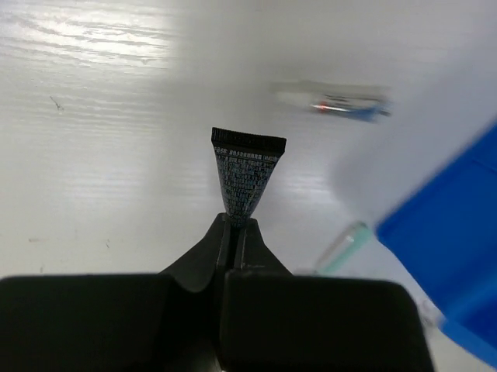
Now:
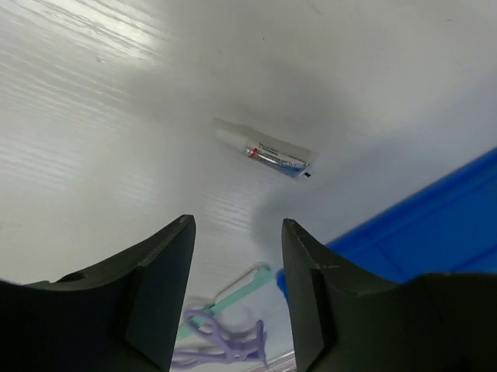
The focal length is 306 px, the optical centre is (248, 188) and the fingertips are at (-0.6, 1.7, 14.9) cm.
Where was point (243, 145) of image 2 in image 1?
[308, 101]
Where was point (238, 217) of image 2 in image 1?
[318, 180]
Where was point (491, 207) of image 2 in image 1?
out of view
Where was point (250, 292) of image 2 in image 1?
[354, 252]
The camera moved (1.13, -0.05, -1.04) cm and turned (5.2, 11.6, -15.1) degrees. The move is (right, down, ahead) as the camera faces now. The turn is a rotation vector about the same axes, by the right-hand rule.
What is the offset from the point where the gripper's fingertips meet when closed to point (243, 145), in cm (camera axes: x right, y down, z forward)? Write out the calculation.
In image 1: (308, 101)
Lens distortion: small
Corrected for the turn = (308, 101) rotated by (-5.2, -11.6, 15.1) degrees = (261, 142)
Shift in x = 261 − 243 = 18 px
Pixels from centre = 261 − 248 = 13 px
Depth = (focal length × move right − pixels from centre × move ahead) / shift = (306 × 1.13 − 13 × (-1.04)) / 18 = (345.78 − (-13.52)) / 18 = 359.3 / 18 = 20.0 cm
Right of the camera = (x − centre x) × depth / focal length = (243 − 248) × 20.0 / 306 = -0.3 cm
Down from the camera = (y − centre y) × depth / focal length = (145 − 188) × 20.0 / 306 = -2.8 cm
Offset = (right, down, depth) − fingertips = (-0.3, -2.8, 20.0) − (-0.6, 1.7, 14.9) = (0.3, -4.5, 5.1) cm
Between the fingers? no
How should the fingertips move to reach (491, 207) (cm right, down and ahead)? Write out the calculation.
In image 1: out of view, so can't triangulate
Estimated depth ≈ 20.3 cm
Right of the camera ≈ 16.3 cm
Down from the camera ≈ 1.2 cm
Offset = (right, down, depth) − fingertips = (16.3, 1.2, 20.3) − (-0.6, 1.7, 14.9) = (16.9, -0.5, 5.4) cm
Between the fingers? no
